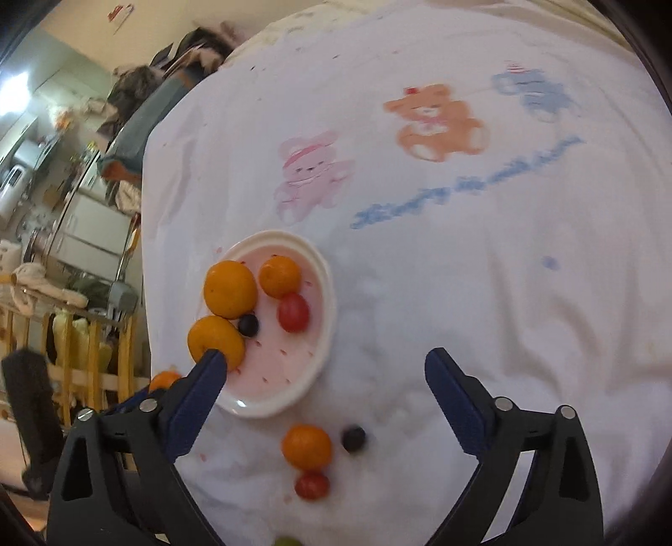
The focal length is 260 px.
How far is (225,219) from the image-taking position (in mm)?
344

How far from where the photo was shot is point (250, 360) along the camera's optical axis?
26.3cm

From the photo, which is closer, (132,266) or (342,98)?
(342,98)

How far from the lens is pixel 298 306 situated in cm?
23.2

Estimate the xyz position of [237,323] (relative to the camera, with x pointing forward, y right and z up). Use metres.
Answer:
(0.270, -0.097, -0.048)

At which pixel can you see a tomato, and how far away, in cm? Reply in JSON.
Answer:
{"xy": [312, 485], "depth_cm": 16.3}

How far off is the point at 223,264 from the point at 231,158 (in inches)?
9.16

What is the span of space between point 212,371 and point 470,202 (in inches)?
8.84

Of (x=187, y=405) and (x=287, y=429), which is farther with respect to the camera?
(x=287, y=429)

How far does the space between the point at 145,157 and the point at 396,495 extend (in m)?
0.660

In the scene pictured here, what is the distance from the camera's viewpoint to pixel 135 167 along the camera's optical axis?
39.3 cm

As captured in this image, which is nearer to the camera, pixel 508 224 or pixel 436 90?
pixel 508 224

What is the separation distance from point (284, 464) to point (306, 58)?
68.6 centimetres

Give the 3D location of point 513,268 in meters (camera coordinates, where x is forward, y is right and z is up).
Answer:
(0.161, 0.144, 0.008)

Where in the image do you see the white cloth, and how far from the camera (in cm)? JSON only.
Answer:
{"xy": [462, 294], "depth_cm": 17.8}

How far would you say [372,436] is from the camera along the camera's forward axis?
0.585ft

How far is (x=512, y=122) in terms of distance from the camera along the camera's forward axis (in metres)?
0.182

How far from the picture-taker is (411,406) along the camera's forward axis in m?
0.173

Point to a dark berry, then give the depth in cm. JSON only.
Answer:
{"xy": [354, 439], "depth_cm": 17.6}

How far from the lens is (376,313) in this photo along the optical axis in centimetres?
21.1
